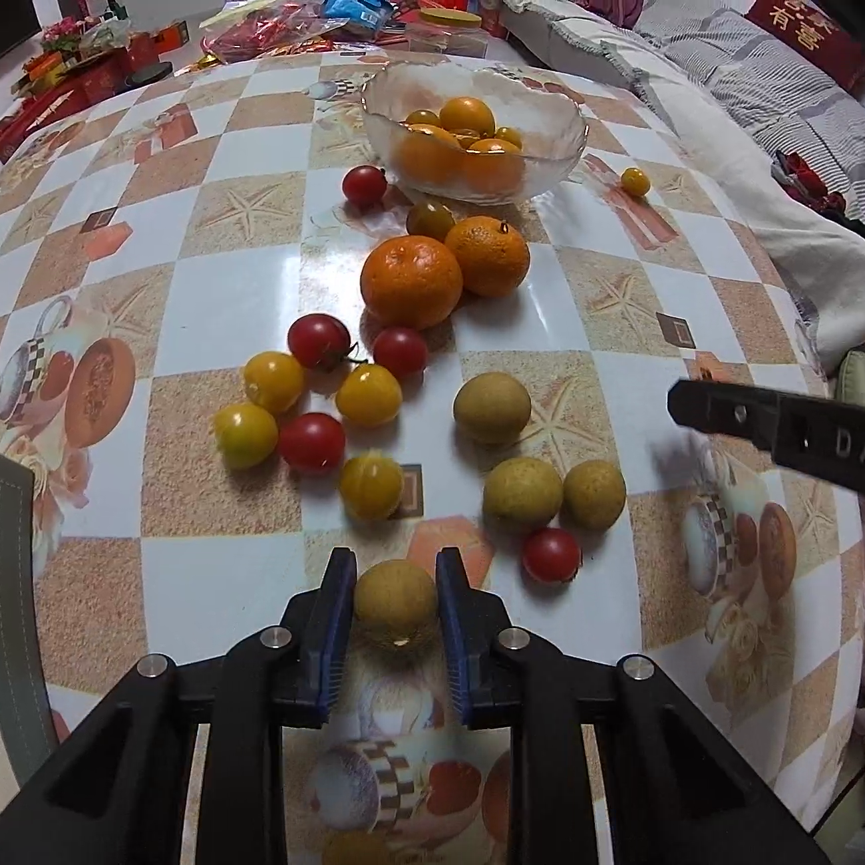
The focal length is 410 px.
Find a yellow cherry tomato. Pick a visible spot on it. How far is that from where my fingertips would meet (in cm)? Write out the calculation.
Where the fingertips would meet: pixel (395, 560), depth ≈ 13.1 cm
Yellow cherry tomato: pixel (272, 373), depth ≈ 13.3 cm
Forward = object depth - fingertip depth = 13.3 - 13.1 = 0.2 cm
Right of the fingertips ≈ -4.2 cm
Down from the fingertips ≈ -6.2 cm
Straight-line distance = sqrt(forward^2 + right^2 + down^2) = sqrt(0.2^2 + (-4.2)^2 + (-6.2)^2) = 7.5 cm
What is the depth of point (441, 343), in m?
0.161
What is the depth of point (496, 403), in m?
0.131
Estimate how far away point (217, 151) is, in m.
0.195
